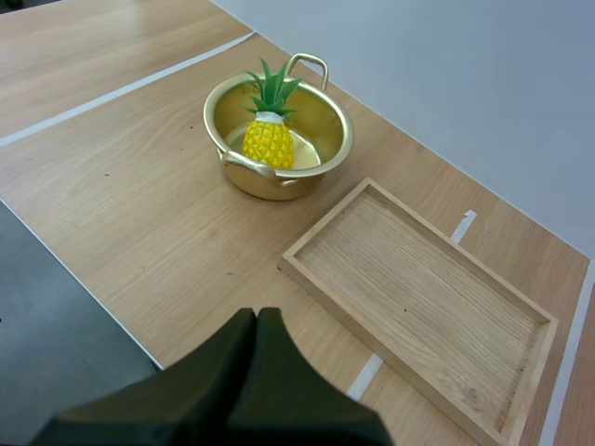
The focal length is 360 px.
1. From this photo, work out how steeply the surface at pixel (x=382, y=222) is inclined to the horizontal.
1°
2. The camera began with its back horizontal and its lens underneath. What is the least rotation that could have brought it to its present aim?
36°
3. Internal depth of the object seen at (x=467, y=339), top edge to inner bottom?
16 millimeters
